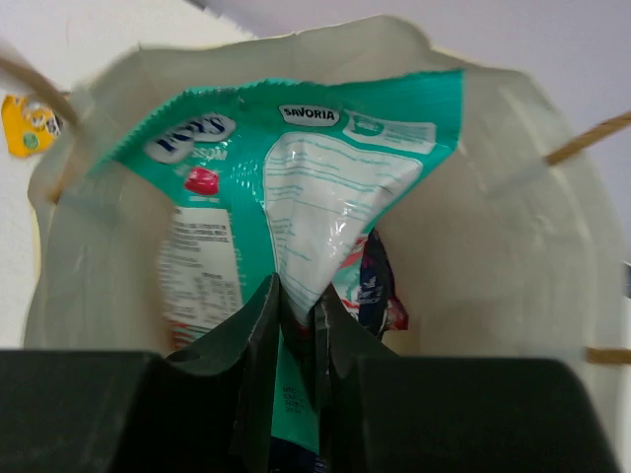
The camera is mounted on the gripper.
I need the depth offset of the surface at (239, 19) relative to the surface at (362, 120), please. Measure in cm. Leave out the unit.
33.2

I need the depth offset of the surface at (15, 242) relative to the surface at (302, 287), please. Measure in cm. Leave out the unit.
23.3

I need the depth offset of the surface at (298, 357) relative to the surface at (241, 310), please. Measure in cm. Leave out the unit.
3.3

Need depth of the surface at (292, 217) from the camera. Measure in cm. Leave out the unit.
13.3

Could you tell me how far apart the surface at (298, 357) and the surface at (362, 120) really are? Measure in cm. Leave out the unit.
8.5

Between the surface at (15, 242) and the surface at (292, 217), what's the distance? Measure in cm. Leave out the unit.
36.9

